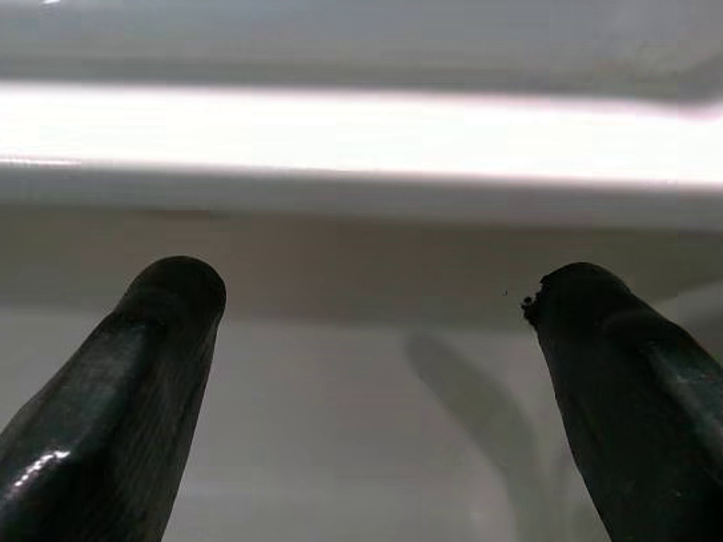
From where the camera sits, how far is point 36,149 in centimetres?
7.6

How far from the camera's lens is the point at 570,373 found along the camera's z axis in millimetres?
84

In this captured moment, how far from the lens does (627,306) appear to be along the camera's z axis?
3.06 inches

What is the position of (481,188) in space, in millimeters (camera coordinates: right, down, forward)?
(17, -12, 78)

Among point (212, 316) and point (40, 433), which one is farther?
point (212, 316)

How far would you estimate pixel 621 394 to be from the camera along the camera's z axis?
7.3 cm

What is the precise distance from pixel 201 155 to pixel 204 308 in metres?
0.023

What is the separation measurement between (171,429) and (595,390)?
0.197 ft

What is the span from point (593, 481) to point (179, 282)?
0.069m

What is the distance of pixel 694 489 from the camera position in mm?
61

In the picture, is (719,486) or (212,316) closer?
(719,486)

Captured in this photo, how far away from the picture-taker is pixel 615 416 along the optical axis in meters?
0.074

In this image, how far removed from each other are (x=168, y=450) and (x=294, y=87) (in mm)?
61

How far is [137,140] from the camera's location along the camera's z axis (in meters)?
0.078

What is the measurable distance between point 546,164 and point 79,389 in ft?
0.227

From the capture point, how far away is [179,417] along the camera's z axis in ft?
0.247

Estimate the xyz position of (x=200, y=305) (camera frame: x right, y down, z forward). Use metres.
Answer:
(-0.025, 0.005, 0.080)

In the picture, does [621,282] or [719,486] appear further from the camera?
[621,282]

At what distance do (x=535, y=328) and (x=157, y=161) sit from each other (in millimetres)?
67

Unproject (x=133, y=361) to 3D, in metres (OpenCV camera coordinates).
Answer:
(-0.027, 0.011, 0.062)

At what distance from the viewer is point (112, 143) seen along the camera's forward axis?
7.7 cm
